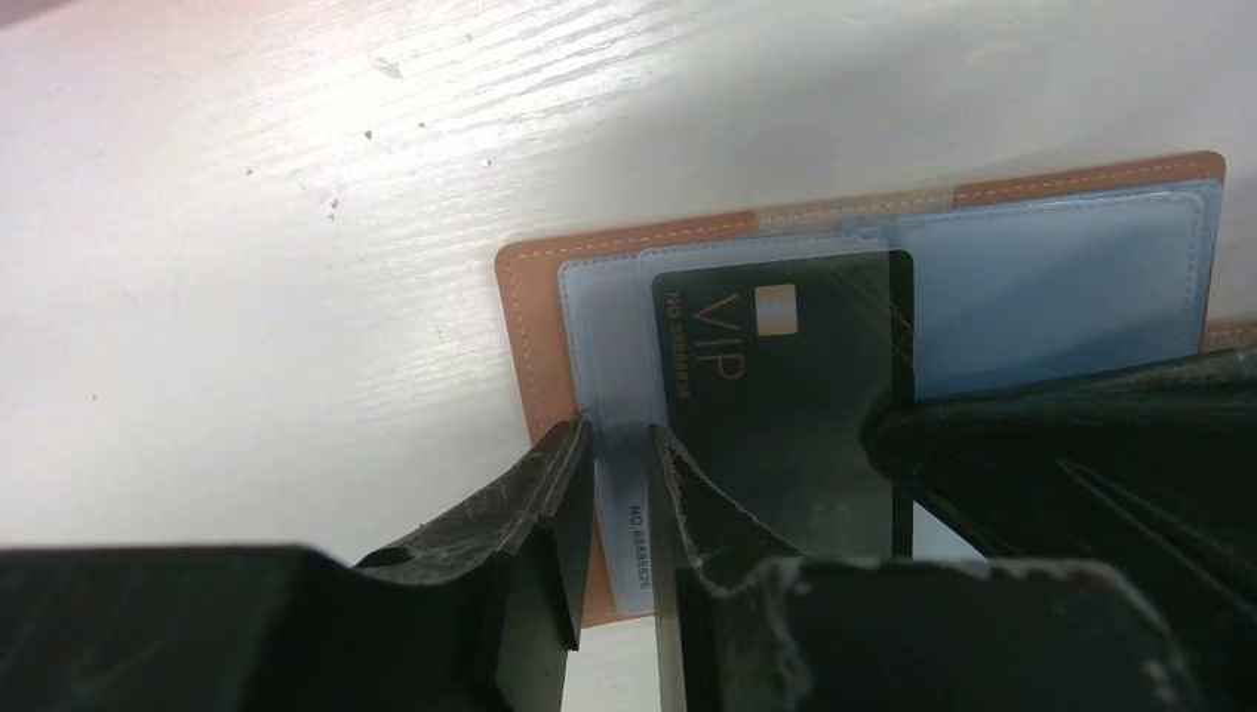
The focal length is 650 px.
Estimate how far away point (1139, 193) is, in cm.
13.9
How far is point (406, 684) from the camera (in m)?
0.048
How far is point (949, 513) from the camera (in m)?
0.131
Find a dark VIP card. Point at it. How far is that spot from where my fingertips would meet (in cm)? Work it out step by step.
Where the fingertips would meet: pixel (616, 435), depth ≈ 14.9 cm
Dark VIP card: pixel (783, 333), depth ≈ 14.8 cm
Forward = object depth - fingertip depth = 14.8 - 14.9 = -0.1 cm
Right of the fingertips ≈ 3.8 cm
Down from the fingertips ≈ -2.4 cm
Distance = √(forward² + right² + down²) = √((-0.1)² + 3.8² + (-2.4)²) = 4.5 cm
